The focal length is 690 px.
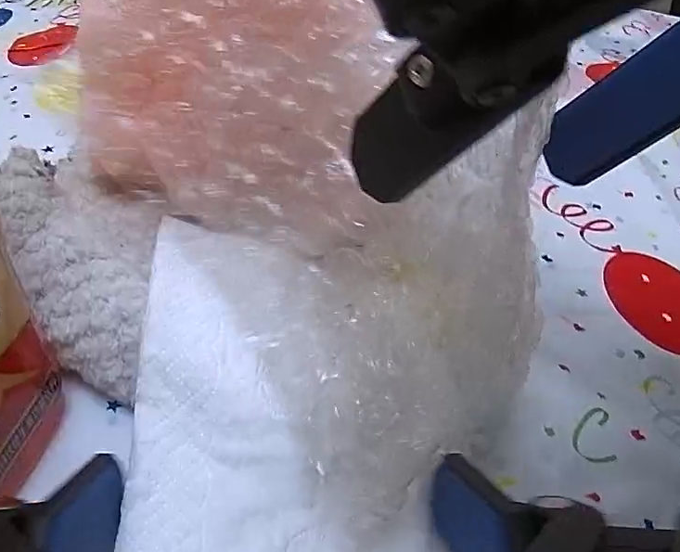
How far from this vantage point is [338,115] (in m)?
0.162

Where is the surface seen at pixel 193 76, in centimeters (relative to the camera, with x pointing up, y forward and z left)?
(5.3, 17.5, 3.8)

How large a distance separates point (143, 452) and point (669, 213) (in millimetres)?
226

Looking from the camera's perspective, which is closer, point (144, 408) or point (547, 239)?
point (144, 408)

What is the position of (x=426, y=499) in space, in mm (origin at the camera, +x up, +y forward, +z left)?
(-53, 158, -21)

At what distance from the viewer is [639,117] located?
12.8 centimetres

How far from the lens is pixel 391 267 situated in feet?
0.548

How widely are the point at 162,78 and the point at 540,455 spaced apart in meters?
0.143

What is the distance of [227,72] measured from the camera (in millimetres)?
171

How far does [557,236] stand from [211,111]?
0.139 m

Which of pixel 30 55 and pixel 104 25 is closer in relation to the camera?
pixel 104 25

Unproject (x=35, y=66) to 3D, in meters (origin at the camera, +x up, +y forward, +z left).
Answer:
(0.112, 0.328, 0.157)

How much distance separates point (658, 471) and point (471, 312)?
0.073 metres

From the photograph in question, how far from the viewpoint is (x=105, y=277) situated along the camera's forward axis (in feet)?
0.580

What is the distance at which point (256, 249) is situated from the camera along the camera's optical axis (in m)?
0.177

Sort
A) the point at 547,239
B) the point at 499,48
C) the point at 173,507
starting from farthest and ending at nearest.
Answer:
1. the point at 547,239
2. the point at 173,507
3. the point at 499,48

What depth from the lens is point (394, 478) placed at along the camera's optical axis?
0.156 meters

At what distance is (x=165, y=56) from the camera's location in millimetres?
177

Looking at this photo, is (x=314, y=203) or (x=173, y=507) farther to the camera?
(x=314, y=203)

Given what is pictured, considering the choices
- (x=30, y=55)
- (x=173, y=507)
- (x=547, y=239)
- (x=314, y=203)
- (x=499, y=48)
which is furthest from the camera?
(x=30, y=55)

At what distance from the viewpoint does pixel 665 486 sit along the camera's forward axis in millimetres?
169
